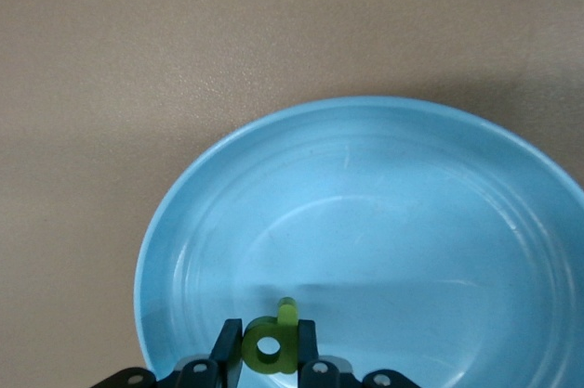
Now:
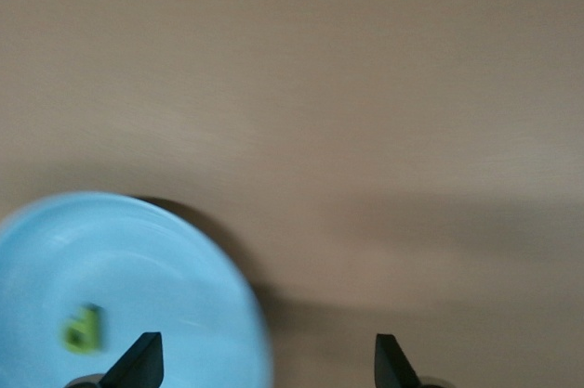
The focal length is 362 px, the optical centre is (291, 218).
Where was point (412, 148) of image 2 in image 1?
out of view
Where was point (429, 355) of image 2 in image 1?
out of view
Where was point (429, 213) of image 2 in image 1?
out of view
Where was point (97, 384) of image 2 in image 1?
on the gripper
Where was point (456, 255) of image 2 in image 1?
out of view
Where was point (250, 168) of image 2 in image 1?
[545, 17]
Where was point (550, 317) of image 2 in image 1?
out of view
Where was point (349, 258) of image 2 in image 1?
out of view
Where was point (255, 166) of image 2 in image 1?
[554, 11]
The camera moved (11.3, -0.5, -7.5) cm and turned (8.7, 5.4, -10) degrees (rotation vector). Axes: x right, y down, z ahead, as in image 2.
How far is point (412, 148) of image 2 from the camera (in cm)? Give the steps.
In image 1: out of view, so can't triangulate
Depth ≈ 20.9 cm
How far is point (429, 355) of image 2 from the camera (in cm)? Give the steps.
In image 1: out of view, so can't triangulate
Depth ≈ 22.1 cm
